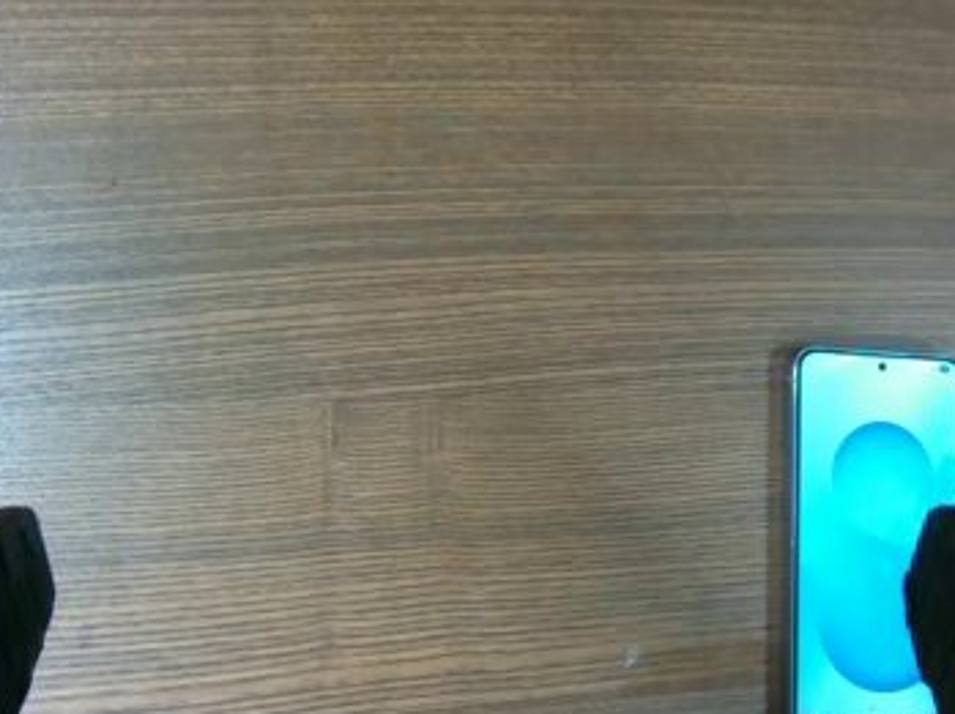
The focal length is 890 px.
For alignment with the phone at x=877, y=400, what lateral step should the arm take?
right: 147 mm
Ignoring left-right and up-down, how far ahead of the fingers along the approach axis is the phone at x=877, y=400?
about 202 mm
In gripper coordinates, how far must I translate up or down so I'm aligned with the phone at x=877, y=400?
down: 127 mm
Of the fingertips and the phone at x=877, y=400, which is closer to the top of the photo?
the phone at x=877, y=400
